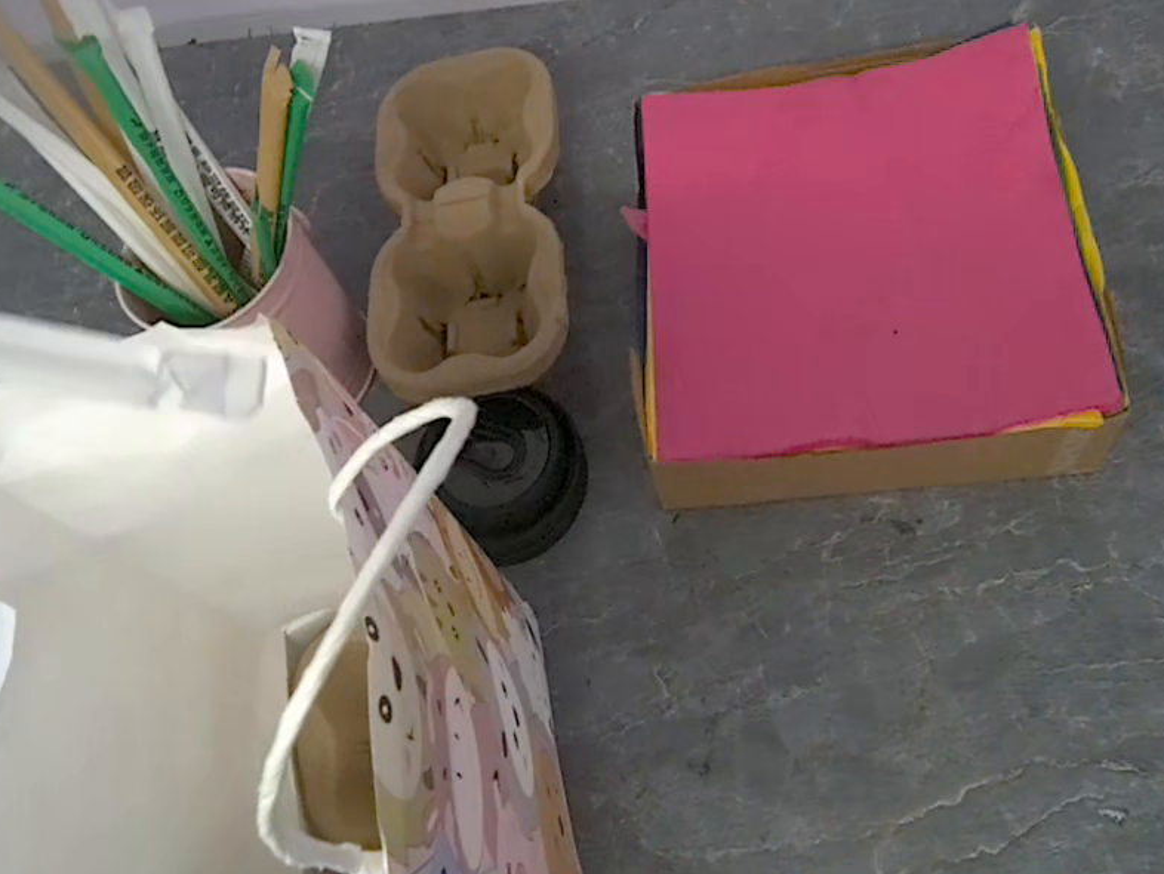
<question>Say the depth of the pink paper sheet at pixel <870, 262>. I need it in cm.</question>
<answer>about 48.6 cm</answer>
<question>is the pink paper sheet at pixel <870, 262> thinner than 30 cm across
Yes or no?</question>
<answer>yes</answer>
<question>What depth would a depth sensor at the camera report for the loose black lid at pixel <502, 468> (cm)?</question>
<answer>about 50.3 cm</answer>
